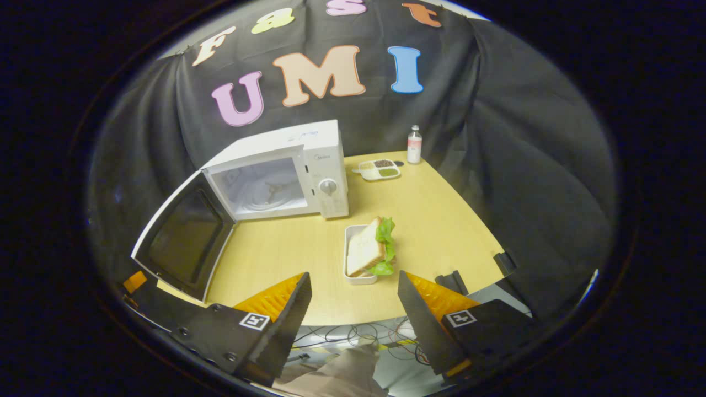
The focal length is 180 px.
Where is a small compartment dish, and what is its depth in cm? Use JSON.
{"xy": [377, 169], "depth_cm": 71.3}
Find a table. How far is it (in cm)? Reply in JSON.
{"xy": [430, 220], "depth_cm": 47.4}
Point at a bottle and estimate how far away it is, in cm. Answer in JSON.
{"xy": [415, 144], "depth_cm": 67.1}
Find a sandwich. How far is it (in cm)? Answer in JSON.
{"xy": [368, 249], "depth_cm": 32.8}
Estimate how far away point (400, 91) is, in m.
0.62
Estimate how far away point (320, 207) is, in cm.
48.5
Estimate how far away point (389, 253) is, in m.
0.29
